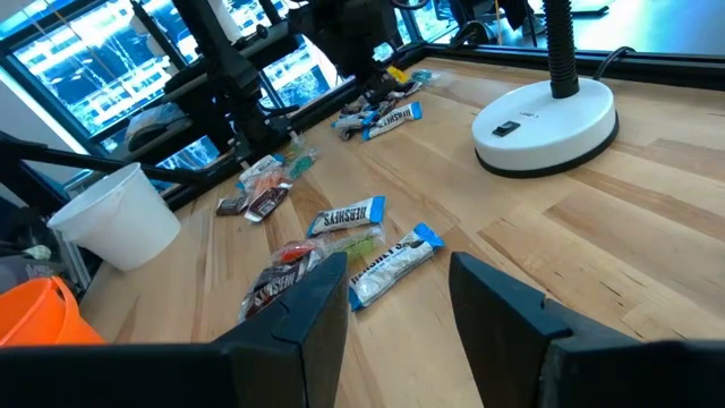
the camera and the surface at (39, 107) less than 400 cm apart?
A) No
B) Yes
B
Who's farther from the camera here, the surface at (137, 217) or the surface at (201, 147)?
A) the surface at (137, 217)
B) the surface at (201, 147)
B
Estimate how far from the lens the surface at (41, 215) is.
A) 96 cm
B) 150 cm
C) 61 cm
C
Where along the depth axis is the surface at (210, 41), counting from the camera?
A) 59 cm
B) 36 cm
A
Can you tell me which is farther away, the surface at (290, 83) or the surface at (648, 220)?
A) the surface at (290, 83)
B) the surface at (648, 220)
A
